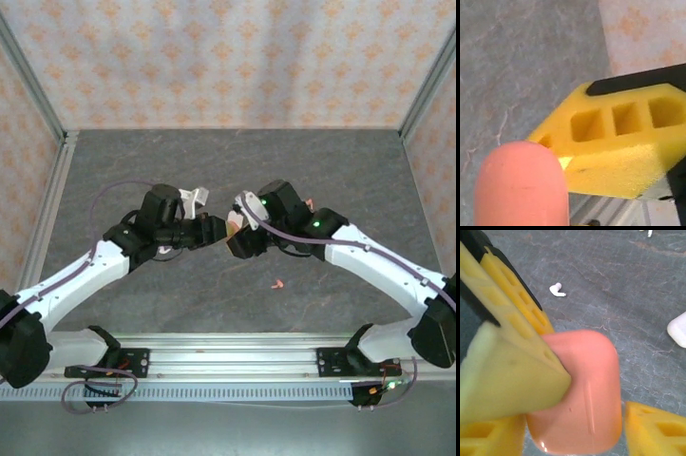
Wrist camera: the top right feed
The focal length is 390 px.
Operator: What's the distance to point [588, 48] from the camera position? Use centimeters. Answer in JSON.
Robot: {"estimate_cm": 61.5}
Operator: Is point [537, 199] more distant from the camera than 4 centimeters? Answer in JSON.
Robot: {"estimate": true}
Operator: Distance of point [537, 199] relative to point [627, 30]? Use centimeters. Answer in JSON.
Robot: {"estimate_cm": 65.9}
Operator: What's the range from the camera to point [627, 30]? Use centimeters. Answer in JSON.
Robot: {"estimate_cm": 70.9}
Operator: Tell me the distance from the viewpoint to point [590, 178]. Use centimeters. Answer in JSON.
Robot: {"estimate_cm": 14.2}
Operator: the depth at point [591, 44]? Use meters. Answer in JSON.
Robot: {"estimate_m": 0.628}
